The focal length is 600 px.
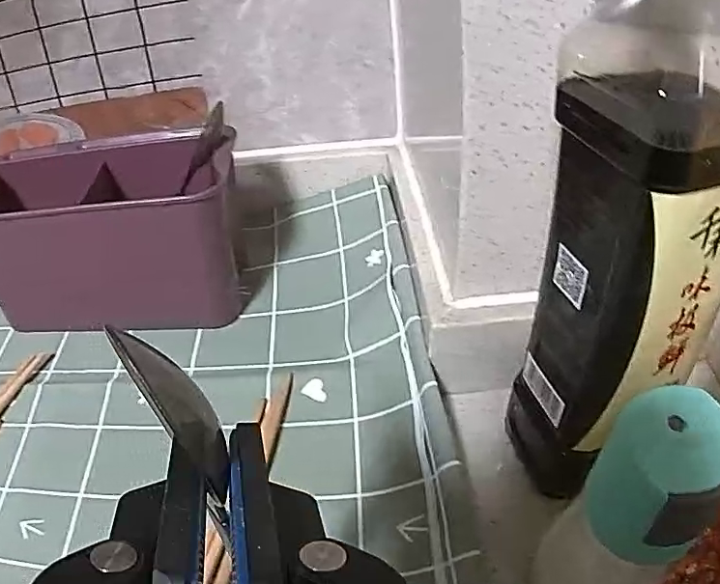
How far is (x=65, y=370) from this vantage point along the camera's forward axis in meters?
0.356

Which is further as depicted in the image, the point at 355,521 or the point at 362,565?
the point at 355,521

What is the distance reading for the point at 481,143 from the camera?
262 mm

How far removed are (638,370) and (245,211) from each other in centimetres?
34.4

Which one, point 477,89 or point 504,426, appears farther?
point 504,426

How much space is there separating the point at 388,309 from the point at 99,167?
22.2cm

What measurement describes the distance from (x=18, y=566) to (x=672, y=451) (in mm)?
296

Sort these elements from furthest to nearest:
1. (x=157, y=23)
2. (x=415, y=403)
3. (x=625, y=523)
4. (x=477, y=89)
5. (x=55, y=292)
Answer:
1. (x=157, y=23)
2. (x=55, y=292)
3. (x=415, y=403)
4. (x=477, y=89)
5. (x=625, y=523)

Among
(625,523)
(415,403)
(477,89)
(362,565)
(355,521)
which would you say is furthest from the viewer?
(415,403)

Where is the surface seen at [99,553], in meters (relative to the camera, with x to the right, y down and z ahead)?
(-0.035, 0.038, 0.073)

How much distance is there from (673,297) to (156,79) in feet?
1.257

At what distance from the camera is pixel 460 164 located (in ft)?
0.895

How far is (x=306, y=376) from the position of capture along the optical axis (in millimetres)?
348

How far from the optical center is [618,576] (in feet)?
0.631

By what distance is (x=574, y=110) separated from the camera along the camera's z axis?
0.193 metres

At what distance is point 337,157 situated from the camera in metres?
0.462

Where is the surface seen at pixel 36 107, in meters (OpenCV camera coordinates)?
(-0.257, -0.153, 0.415)

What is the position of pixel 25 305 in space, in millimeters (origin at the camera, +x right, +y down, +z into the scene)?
(-230, 10, 366)

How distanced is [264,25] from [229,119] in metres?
0.082

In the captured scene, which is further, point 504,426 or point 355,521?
point 504,426

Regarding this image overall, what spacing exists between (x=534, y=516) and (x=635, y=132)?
7.63 inches

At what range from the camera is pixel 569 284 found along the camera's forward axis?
228 millimetres

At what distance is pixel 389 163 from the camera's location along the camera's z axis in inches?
17.74
